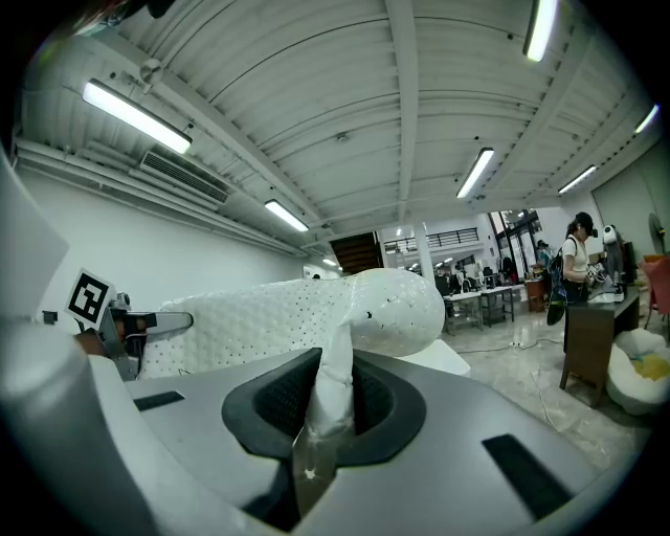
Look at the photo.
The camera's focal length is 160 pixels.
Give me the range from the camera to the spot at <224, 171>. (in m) 1.582 m
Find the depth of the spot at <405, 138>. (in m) 1.370 m
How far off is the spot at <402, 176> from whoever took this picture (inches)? 80.3 in
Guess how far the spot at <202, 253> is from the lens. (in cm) 217.3 cm
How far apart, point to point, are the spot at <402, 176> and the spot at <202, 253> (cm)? 337.5 cm
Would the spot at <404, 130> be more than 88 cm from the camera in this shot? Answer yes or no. Yes
